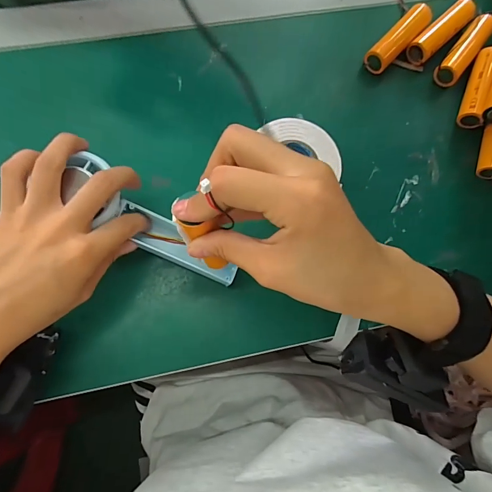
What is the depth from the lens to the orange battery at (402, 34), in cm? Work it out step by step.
Edge pixels: (429, 7), (367, 70)
Physical span parallel to the image plane ≈ 8.3 cm
Span in pixels = sqrt((429 - 367)^2 + (70 - 7)^2) = 88 px
Focal length ≈ 350 px
Depth = focal length * physical span / span in pixels = 350 * 8.3 / 88 = 33.0 cm
